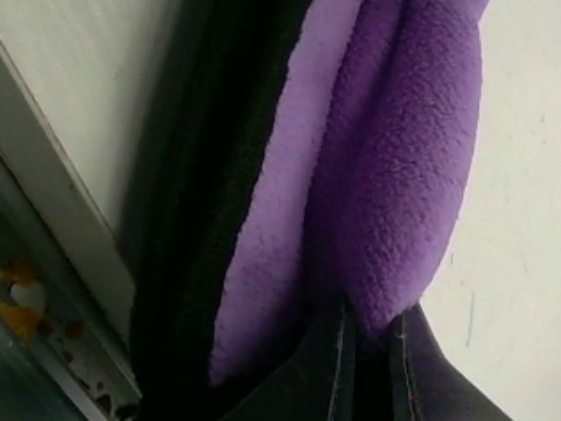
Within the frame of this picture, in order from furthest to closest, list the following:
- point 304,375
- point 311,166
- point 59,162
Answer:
point 311,166 > point 59,162 > point 304,375

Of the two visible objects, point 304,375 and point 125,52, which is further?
point 125,52

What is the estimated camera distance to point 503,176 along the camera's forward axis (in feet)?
1.06

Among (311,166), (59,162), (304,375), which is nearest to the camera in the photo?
(304,375)

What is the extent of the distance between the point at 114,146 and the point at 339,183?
0.145 ft

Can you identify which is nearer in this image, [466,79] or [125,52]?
[125,52]

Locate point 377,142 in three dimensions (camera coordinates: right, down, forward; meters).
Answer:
(0.020, -0.014, 0.142)

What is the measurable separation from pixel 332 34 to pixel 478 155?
0.531 feet

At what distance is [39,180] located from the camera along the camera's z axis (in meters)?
0.12

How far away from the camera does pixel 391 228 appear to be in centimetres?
13.5

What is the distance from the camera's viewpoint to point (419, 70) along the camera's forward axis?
5.85 inches

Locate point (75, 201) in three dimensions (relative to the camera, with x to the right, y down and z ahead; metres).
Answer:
(-0.034, -0.001, 0.125)

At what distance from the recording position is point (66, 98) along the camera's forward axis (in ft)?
0.39

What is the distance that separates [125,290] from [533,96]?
27.5cm

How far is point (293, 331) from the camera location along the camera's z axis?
0.462 ft

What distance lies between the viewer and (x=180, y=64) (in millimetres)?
139

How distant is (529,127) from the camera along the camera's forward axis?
13.90 inches

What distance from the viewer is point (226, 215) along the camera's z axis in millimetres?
126

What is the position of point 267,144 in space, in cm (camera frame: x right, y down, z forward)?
(-0.2, -1.2, 13.1)

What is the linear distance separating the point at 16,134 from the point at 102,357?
0.164ft

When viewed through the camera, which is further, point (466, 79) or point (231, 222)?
point (466, 79)

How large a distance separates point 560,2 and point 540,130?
0.240ft

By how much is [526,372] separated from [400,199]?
315 millimetres
